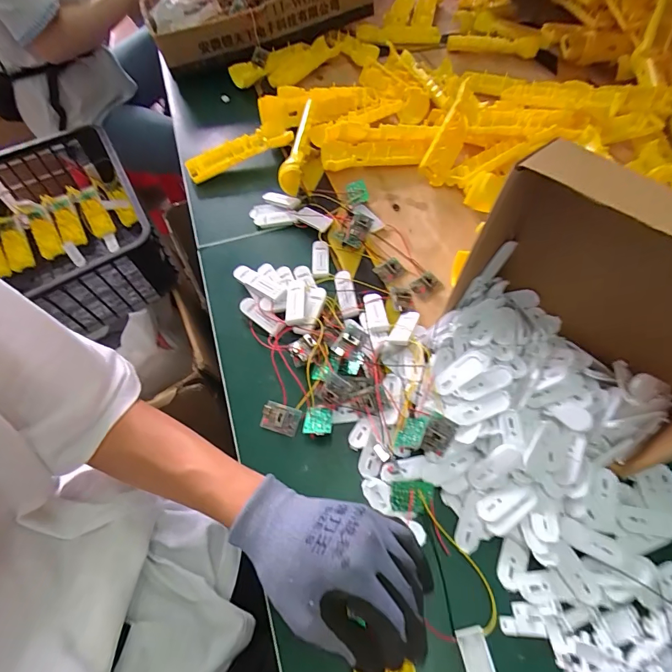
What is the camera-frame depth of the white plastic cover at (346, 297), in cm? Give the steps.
Edge pixels: (340, 270), (350, 318)
Actual size parallel to the image plane ~ 5.7 cm
Size in pixels = sqrt((350 - 340)**2 + (318 - 270)**2) = 49 px
Focal length ~ 390 px
Distance from the camera = focal length * actual size / size in pixels = 390 * 5.7 / 49 = 45.4 cm
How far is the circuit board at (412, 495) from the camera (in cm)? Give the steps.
Edge pixels: (389, 497), (433, 497)
Actual size parallel to the image plane ~ 3.8 cm
Size in pixels = 433 - 389 = 44 px
Distance from the camera = focal length * actual size / size in pixels = 390 * 3.8 / 44 = 33.7 cm
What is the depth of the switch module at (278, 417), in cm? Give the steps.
Edge pixels: (262, 412), (299, 424)
Actual size parallel to the image plane ~ 3.9 cm
Size in pixels = sqrt((299 - 262)**2 + (424 - 412)**2) = 39 px
Distance from the camera = focal length * actual size / size in pixels = 390 * 3.9 / 39 = 39.0 cm
